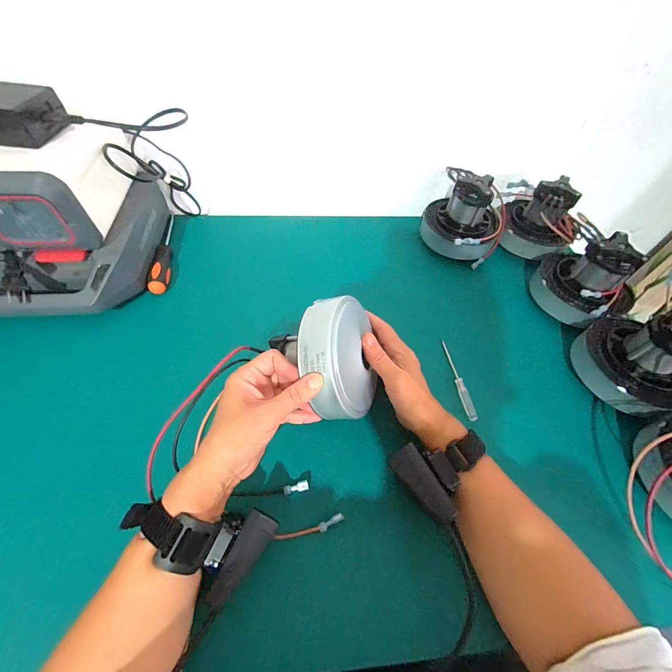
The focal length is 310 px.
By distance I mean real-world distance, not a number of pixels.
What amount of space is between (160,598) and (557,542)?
311 millimetres

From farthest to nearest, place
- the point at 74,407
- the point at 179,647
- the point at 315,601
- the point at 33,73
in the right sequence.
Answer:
the point at 33,73 → the point at 74,407 → the point at 315,601 → the point at 179,647

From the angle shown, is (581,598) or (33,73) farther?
(33,73)

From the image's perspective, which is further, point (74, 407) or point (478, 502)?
point (74, 407)

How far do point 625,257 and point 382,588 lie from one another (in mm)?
481

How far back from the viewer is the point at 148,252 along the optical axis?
17.70 inches

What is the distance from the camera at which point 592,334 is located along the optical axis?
404 millimetres

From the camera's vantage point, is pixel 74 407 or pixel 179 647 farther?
pixel 74 407

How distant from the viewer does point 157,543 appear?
0.223 m

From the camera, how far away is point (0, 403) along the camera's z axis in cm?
39.6

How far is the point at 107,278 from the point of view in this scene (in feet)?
1.270

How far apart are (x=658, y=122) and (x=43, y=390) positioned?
107.7 cm

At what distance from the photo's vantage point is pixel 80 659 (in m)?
0.194

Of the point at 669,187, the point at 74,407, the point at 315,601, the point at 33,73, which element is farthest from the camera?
the point at 33,73

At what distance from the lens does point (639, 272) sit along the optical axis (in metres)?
0.760

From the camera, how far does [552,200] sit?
0.480 metres

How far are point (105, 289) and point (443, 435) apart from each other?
43.6 cm

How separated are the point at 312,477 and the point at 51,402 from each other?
395 millimetres

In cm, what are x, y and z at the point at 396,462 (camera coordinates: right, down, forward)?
(5.8, 12.0, 29.3)

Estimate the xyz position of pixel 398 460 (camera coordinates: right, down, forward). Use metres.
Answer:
(0.059, 0.119, 0.293)

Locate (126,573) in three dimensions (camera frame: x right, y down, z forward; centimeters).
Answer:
(-14.7, 16.7, 21.6)

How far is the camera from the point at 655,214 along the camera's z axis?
0.673m

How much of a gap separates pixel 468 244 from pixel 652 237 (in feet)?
1.917
